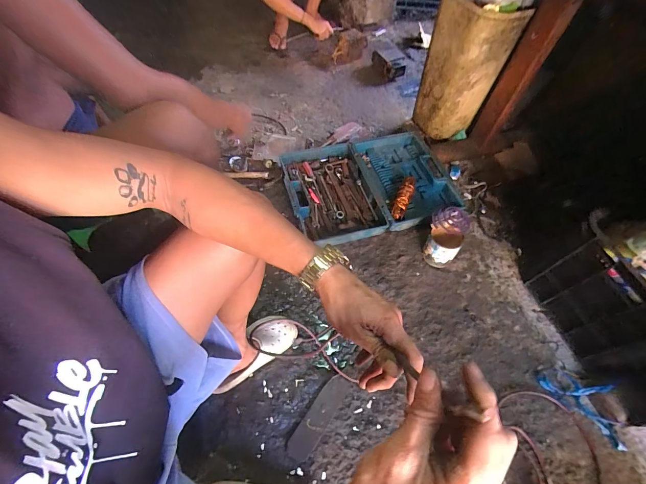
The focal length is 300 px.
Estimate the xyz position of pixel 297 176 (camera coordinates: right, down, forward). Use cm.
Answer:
(-9.4, -24.2, 112.1)

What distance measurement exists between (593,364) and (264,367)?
0.87 m

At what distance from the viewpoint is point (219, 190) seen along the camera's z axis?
1.206 feet

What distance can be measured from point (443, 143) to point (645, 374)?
94.2 cm

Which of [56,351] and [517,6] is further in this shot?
[517,6]

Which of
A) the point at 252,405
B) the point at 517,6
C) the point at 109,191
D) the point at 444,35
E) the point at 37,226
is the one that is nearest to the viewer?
the point at 37,226

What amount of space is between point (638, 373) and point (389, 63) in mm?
1541

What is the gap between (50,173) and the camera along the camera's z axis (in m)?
0.25

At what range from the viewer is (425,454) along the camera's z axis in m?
0.20

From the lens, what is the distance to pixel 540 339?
87.8cm

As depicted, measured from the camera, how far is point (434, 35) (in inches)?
42.46

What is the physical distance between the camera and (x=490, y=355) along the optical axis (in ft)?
2.83

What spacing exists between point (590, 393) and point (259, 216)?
3.201 feet

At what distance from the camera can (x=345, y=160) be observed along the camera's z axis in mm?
1155

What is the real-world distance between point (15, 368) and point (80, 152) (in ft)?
0.61

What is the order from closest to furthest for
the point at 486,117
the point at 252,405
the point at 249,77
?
the point at 252,405, the point at 486,117, the point at 249,77

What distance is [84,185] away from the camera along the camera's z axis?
0.28 m

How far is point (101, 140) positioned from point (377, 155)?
1.04 m

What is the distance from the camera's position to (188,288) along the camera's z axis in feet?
1.41

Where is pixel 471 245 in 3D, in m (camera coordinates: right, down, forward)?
(0.515, 0.012, 1.047)

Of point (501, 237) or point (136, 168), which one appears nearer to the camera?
point (136, 168)

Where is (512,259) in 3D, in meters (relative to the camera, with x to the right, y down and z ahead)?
(0.637, 0.059, 1.016)

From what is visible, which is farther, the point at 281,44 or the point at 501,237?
the point at 281,44
